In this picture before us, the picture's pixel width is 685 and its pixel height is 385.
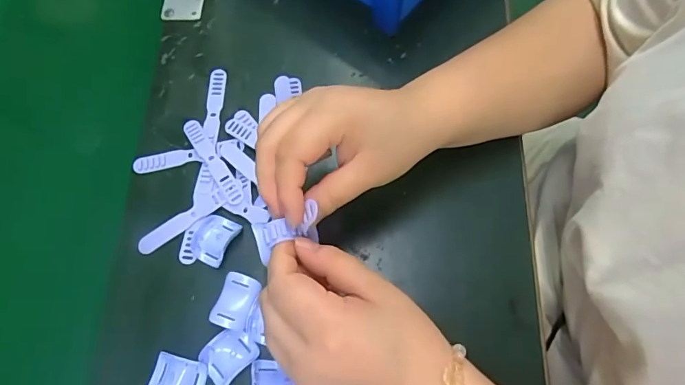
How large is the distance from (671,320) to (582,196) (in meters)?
0.094

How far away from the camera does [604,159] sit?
266 millimetres

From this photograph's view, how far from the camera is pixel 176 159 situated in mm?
387

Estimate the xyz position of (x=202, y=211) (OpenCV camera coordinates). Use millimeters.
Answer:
(-114, 15, 365)

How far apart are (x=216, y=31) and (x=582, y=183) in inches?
13.44

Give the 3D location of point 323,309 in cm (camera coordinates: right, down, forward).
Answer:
(-1.0, 5.9, 22.7)

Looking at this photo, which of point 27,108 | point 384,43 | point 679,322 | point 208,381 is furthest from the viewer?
point 27,108

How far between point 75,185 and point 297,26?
607mm

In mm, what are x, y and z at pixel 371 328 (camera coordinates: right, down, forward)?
(15, 71, 232)

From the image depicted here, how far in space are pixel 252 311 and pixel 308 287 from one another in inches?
4.16

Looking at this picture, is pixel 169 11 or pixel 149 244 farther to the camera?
pixel 169 11

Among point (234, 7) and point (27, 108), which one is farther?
point (27, 108)

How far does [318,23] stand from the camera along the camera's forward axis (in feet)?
1.427

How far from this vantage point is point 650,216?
0.241m

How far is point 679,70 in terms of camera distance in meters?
0.238

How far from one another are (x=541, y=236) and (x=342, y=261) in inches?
8.89

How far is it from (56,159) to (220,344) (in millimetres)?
664

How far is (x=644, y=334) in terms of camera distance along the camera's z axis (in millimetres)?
225

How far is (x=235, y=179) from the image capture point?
36.9 cm

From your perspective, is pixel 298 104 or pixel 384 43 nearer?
pixel 298 104

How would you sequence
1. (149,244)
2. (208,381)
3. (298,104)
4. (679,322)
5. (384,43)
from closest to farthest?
(679,322) < (298,104) < (208,381) < (149,244) < (384,43)

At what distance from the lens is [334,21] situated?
43.1 centimetres

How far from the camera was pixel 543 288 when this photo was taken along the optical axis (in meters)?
0.386
